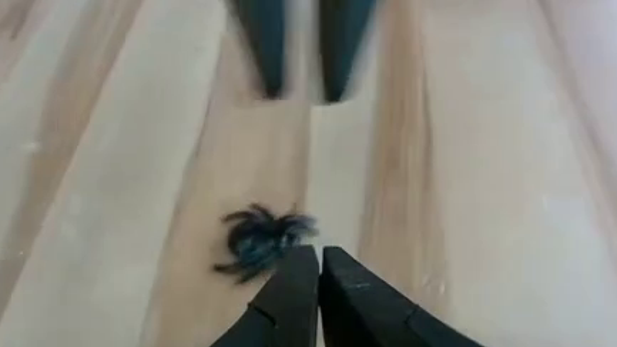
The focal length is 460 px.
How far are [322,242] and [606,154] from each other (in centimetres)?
9.9

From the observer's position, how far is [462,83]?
0.18 metres

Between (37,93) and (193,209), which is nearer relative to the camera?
(193,209)

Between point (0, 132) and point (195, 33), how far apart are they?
89 mm

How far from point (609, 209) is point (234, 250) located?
0.377 ft

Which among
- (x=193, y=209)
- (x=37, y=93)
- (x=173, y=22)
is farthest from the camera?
(x=173, y=22)

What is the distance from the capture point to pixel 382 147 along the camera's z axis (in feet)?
0.53

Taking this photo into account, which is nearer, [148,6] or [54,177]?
[54,177]

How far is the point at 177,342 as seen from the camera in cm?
12.3

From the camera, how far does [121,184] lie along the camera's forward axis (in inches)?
6.12

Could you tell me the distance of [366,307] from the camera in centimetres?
7.5

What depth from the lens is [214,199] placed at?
5.95 inches

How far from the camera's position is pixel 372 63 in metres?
0.19

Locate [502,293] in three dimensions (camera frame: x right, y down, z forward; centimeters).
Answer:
(5.3, 3.3, 13.0)

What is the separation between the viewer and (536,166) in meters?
0.16

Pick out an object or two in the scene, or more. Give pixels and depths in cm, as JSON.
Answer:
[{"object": "spider", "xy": [261, 239], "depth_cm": 14.2}]

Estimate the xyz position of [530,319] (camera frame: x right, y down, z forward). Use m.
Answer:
(0.059, 0.039, 0.125)

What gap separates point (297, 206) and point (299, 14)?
10.1 cm
